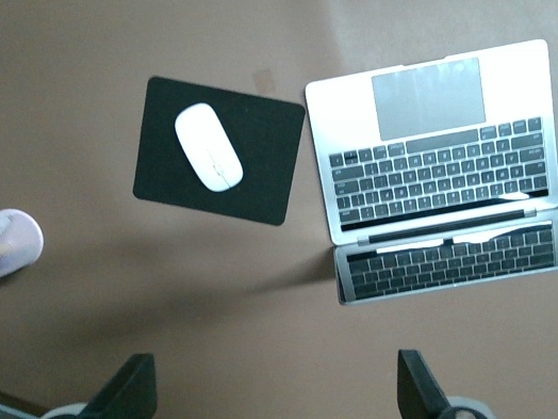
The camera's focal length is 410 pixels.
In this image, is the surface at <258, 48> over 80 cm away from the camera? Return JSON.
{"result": false}
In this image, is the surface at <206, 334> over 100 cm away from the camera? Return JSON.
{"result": false}
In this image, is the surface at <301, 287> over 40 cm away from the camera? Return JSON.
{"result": true}
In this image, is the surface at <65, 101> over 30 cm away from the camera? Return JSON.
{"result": true}
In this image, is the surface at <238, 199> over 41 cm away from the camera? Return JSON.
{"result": true}
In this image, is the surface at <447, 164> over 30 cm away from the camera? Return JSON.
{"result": true}
